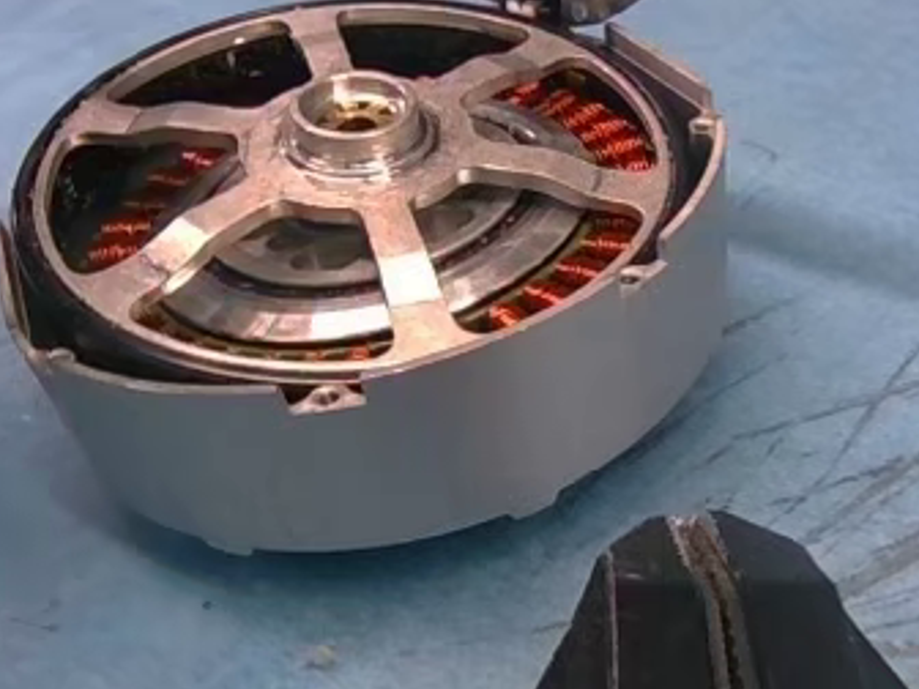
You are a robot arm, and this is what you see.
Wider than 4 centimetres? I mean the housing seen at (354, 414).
yes
